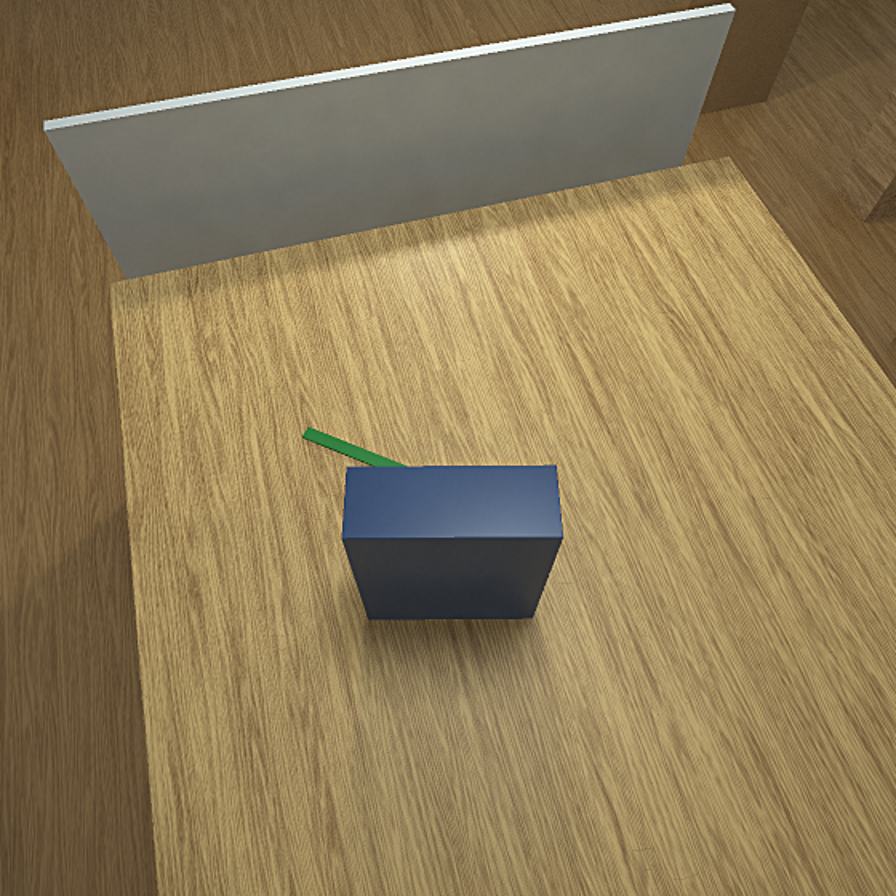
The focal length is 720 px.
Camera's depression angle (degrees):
61
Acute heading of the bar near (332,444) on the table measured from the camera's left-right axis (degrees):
24
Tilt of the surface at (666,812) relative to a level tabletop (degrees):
0
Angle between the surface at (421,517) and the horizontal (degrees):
0
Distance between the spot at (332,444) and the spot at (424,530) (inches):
13.8
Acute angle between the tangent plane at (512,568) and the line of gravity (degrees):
0
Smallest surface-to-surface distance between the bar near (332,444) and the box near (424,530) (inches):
4.2
